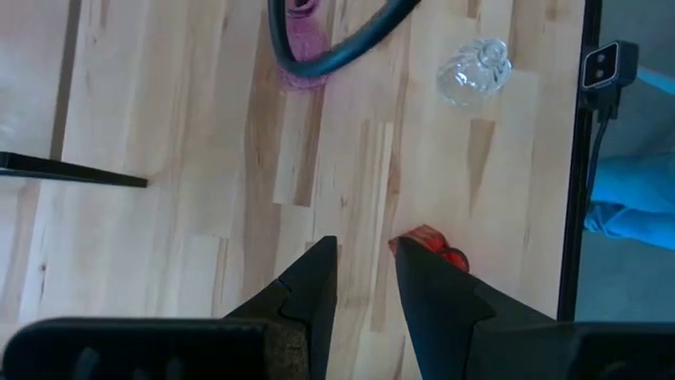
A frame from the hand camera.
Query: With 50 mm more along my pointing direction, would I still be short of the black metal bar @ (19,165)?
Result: Yes.
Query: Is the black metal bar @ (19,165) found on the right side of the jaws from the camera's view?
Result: No.
